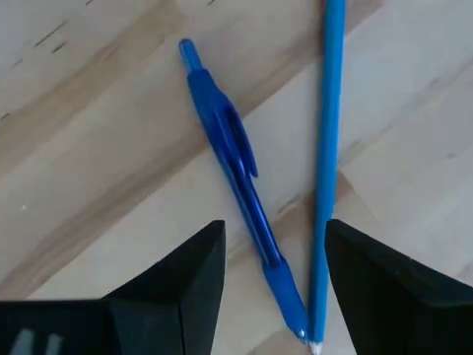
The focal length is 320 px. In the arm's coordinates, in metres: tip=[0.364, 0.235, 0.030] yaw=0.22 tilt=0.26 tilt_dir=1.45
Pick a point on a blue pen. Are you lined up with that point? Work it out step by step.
Blue pen: pixel (241, 182)
Spot straight below the gripper: (267, 212)
Offset right in the image: about -0.011 m
Offset up in the image: about 0.014 m
Image right, in the arm's axes = (cos(yaw), sin(yaw)) = (cos(0.22), sin(0.22)) = (0.976, 0.218)
Image up, in the arm's axes = (-sin(yaw), cos(yaw)) = (-0.218, 0.976)
Move = offset right * image right + offset up * image up = -0.011 * (0.976, 0.218) + 0.014 * (-0.218, 0.976) = (-0.014, 0.011) m
Goal = tip + move = (0.364, 0.235) + (-0.014, 0.011) = (0.350, 0.246) m
Distance to move = sqrt((-0.014)^2 + 0.011^2) = 0.018 m
Lined up (within 0.02 m)? 0.018 < 0.02, so yes
